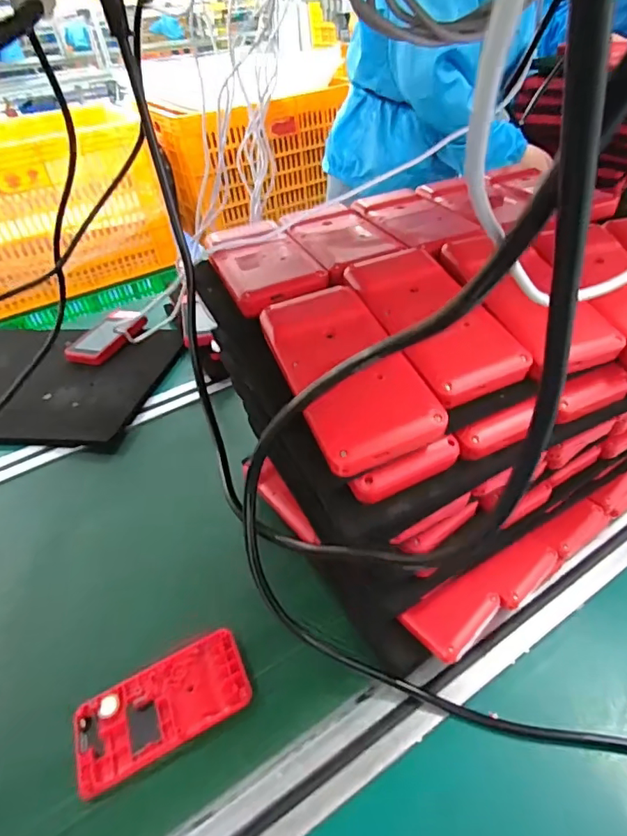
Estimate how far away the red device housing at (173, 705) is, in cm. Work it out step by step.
Edges: (74, 761), (244, 661)
Physical size ~ 14.5 cm
Size in pixels = sqrt((244 - 74)**2 + (761 - 661)**2) = 197 px
Focal length ~ 500 px
Depth = focal length * physical size / size in pixels = 500 * 14.5 / 197 = 36.8 cm
